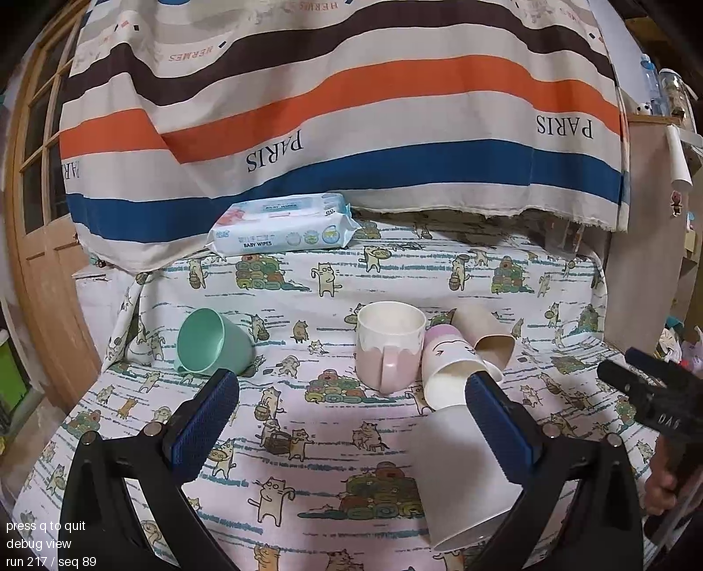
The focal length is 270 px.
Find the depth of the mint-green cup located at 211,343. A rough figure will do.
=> 356 mm
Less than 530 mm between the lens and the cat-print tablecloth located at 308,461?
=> yes
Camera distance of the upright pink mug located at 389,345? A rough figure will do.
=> 287 mm
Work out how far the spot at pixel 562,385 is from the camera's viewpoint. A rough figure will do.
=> 298 mm
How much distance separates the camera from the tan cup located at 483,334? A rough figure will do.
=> 322 mm
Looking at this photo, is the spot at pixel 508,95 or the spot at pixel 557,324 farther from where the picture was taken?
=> the spot at pixel 557,324
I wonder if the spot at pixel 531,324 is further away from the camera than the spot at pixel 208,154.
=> yes
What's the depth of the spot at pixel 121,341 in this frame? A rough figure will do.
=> 325 mm
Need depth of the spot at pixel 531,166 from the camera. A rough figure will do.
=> 349 mm
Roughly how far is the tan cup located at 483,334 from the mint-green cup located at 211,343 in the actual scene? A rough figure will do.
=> 381 mm
